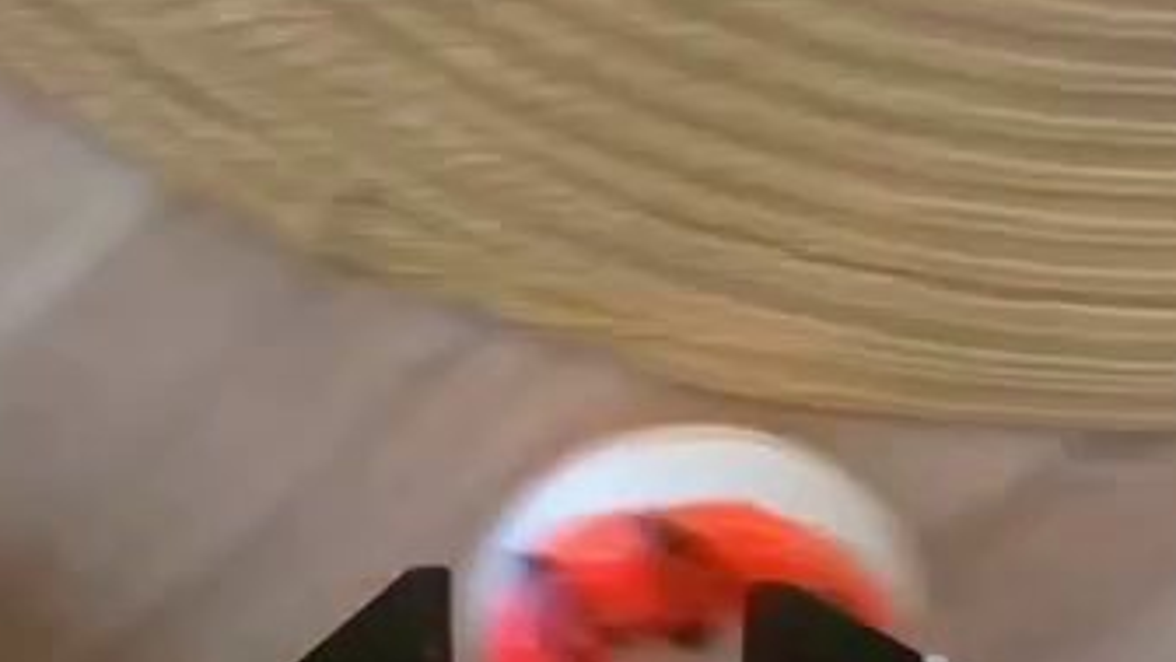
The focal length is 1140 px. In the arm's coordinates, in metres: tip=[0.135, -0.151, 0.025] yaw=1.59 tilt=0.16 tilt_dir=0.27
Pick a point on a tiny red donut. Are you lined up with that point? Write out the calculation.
Tiny red donut: at (635, 576)
Spot straight below the gripper: (586, 472)
Offset right in the picture ~ 0.005 m
Offset up in the picture ~ -0.010 m
Picture right, in the arm's axes = (cos(yaw), sin(yaw)) = (cos(1.59), sin(1.59)) = (-0.019, 1.000)
Picture up, in the arm's axes = (-sin(yaw), cos(yaw)) = (-1.000, -0.019)
Move = offset right * picture right + offset up * picture up = 0.005 * (-0.019, 1.000) + (-0.010) * (-1.000, -0.019) = (0.010, 0.005) m
Target = tip + move = (0.135, -0.151) + (0.010, 0.005) = (0.145, -0.146) m
Length of the move = sqrt(0.010**2 + 0.005**2) = 0.011 m
Lined up (within 0.02 m)? 0.011 < 0.02, so yes
